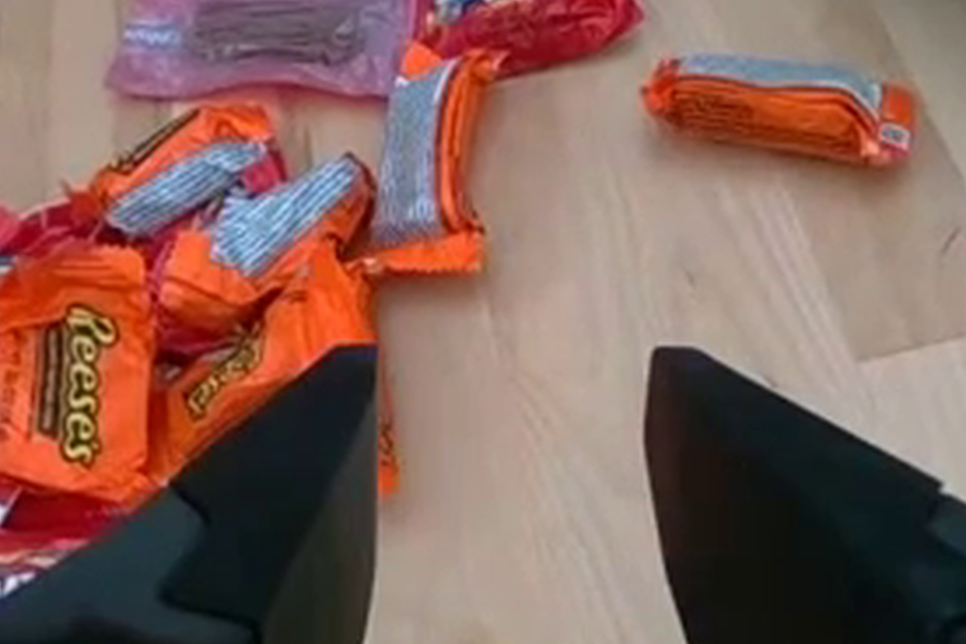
Prompt: Say which is more distant from the camera: the pink packet seen at (x=285, y=19) or the orange candy packet seen at (x=782, y=106).
Response: The pink packet lies farther out.

Prompt: length the orange candy packet seen at (x=782, y=106) please
Response: About 0.076 meters, I think.

Prompt: Set the gripper width for the orange candy packet seen at (x=782, y=106): how wide is it?
Response: About 0.027 meters across.

